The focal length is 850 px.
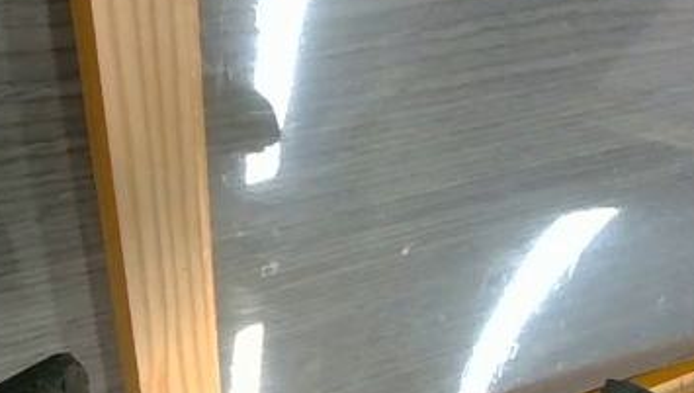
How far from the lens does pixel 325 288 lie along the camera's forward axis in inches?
7.96

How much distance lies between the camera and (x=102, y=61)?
0.463 ft

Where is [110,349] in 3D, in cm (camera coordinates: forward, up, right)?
(18.1, -3.3, -5.1)

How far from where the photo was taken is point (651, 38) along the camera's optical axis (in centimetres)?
21.8

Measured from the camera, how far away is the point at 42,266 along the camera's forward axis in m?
0.166

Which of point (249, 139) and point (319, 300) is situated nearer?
point (249, 139)

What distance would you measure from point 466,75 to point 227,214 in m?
0.063

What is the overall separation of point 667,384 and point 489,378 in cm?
8.5

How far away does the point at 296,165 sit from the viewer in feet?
0.602

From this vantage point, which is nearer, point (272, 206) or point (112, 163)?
point (112, 163)

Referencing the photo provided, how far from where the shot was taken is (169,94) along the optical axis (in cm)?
14.9

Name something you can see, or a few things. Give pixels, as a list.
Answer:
- clear sheet (554, 108)

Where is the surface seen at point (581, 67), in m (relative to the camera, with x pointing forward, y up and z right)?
(0.211, 0.031, 0.058)

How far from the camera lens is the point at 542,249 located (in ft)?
0.762

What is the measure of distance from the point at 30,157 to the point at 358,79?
0.223 feet

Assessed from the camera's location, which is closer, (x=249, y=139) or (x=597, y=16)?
(x=249, y=139)

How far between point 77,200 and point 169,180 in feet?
0.069

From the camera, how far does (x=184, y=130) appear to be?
0.154m
